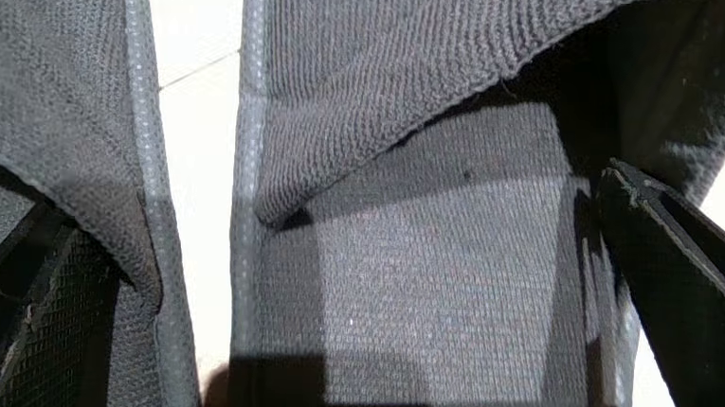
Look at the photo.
What's the camera depth reading for pixel column 584, row 200?
(A) 110 millimetres
(B) 70 millimetres
(C) 44 millimetres

(A) 110 millimetres

What's the camera depth reading for pixel column 496, row 275?
(A) 107 millimetres
(B) 66 millimetres

(A) 107 millimetres

What's the camera depth reading for pixel column 245, row 119?
(A) 174 millimetres
(B) 106 millimetres
(C) 65 millimetres

(B) 106 millimetres

What's the camera depth reading for pixel column 251, row 184?
(A) 57 millimetres
(B) 105 millimetres

(B) 105 millimetres

What's the camera depth reading for pixel column 429, row 150?
(A) 195 millimetres
(B) 111 millimetres

(B) 111 millimetres

